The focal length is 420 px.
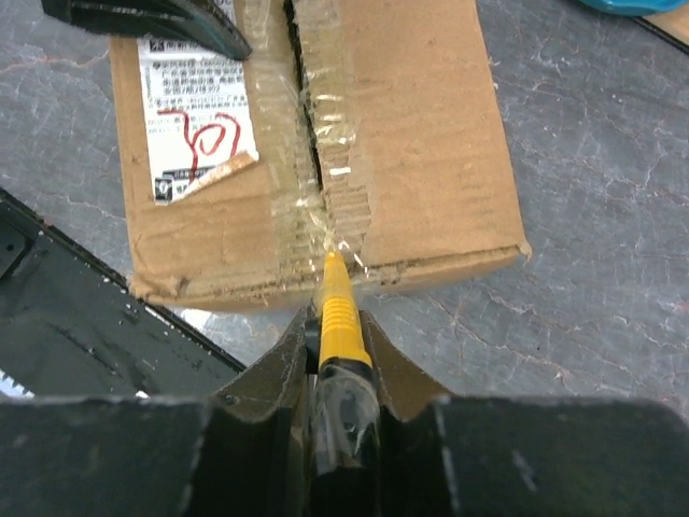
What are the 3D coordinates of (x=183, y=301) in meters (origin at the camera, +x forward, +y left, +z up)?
(0.189, 0.072, -0.019)

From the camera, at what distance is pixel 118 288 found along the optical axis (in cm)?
37.5

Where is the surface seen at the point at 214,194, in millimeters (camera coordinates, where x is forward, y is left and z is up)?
(201, 61, 31)

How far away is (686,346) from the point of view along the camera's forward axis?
0.378 m

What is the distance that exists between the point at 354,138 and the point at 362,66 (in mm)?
37

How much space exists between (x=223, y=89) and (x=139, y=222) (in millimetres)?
78

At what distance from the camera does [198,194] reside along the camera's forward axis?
0.200 m

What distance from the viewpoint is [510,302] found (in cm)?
38.0

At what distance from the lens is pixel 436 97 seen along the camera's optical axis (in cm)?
20.5

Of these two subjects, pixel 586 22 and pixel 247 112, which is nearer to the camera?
pixel 247 112

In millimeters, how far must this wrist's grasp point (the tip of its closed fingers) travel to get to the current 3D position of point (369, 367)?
57

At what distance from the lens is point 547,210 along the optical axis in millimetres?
392

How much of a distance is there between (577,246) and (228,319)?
0.327 meters

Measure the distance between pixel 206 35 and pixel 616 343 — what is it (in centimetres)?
40.4

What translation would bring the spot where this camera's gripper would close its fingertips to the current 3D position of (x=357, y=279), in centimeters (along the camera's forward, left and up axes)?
(4.3, -0.9, 1.2)

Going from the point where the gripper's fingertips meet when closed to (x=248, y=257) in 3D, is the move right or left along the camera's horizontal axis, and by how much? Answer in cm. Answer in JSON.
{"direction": "left", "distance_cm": 4.1}

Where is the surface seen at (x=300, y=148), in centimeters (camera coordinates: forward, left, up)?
(20.4, 2.0, 5.4)

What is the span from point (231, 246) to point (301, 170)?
4.9 centimetres

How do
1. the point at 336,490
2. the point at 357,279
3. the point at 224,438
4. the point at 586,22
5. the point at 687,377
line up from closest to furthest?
the point at 224,438 < the point at 336,490 < the point at 357,279 < the point at 687,377 < the point at 586,22

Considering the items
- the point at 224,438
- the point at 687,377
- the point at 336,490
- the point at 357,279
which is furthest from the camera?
the point at 687,377

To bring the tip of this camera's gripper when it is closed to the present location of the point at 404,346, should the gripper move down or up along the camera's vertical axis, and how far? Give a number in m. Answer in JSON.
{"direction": "down", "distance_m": 0.056}

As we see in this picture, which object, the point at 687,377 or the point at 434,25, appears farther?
the point at 687,377

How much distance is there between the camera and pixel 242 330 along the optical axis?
0.373 m

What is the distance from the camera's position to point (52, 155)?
0.391m

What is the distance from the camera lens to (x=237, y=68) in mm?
214

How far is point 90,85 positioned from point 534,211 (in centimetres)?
43.9

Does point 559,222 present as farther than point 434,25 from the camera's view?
Yes
